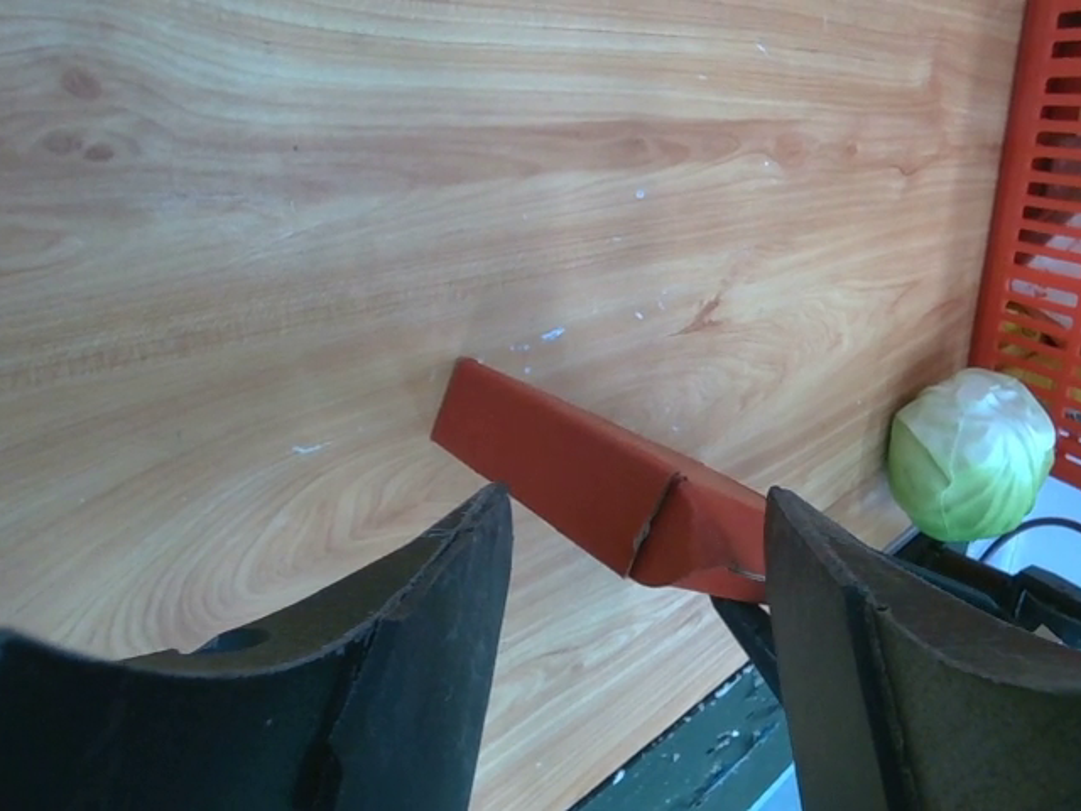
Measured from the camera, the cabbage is 0.393 meters away.
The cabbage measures 0.092 meters across.
